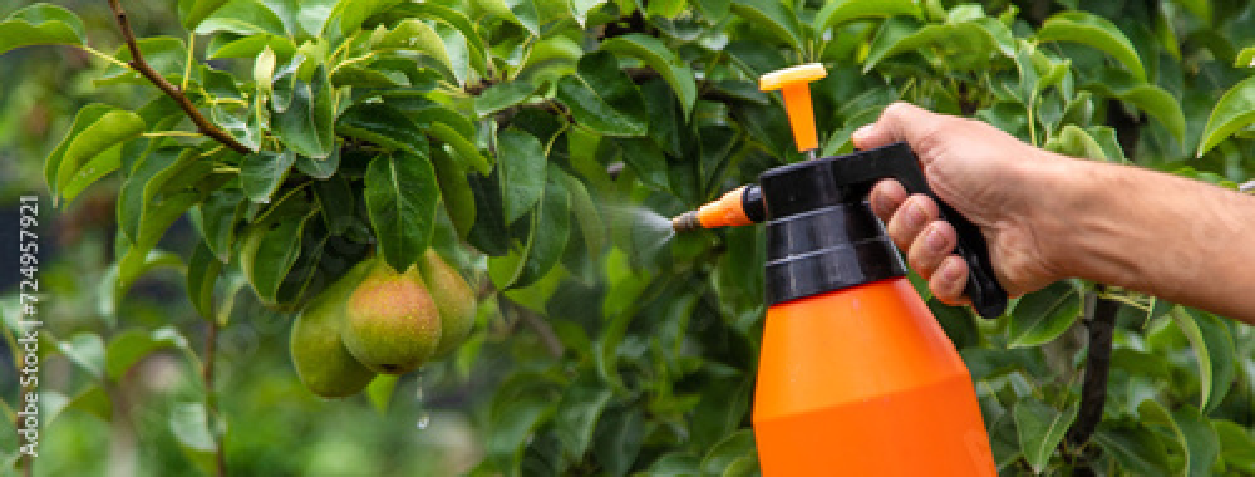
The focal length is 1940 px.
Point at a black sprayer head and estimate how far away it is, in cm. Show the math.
Location: (849, 227)
Edges: (766, 209), (987, 257)
Span in the image = sqrt((987 - 766)^2 + (257 - 209)^2) = 226 px
Physical span: about 10.4 cm
Distance from the camera = focal length * physical span / span in the image = 1940 * 10.4 / 226 = 89.3 cm
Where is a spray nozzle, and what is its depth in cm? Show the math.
Location: (724, 212)
Edges: (671, 227), (761, 199)
Span in the image = sqrt((761 - 671)^2 + (227 - 199)^2) = 94 px
Physical span: about 4.6 cm
Distance from the camera = focal length * physical span / span in the image = 1940 * 4.6 / 94 = 94.9 cm
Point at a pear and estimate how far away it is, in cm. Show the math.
Location: (327, 342)
Edges: (325, 395), (350, 269)
Span in the image = sqrt((350 - 325)^2 + (395 - 269)^2) = 128 px
Physical span: about 7.4 cm
Distance from the camera = focal length * physical span / span in the image = 1940 * 7.4 / 128 = 112.2 cm
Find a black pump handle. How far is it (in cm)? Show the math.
Location: (917, 184)
Edges: (864, 151), (1005, 307)
Span in the image = sqrt((1005 - 864)^2 + (307 - 151)^2) = 210 px
Physical span: about 9.8 cm
Distance from the camera = focal length * physical span / span in the image = 1940 * 9.8 / 210 = 90.5 cm
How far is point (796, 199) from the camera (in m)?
0.893
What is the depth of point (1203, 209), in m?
0.901
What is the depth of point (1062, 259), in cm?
91.5
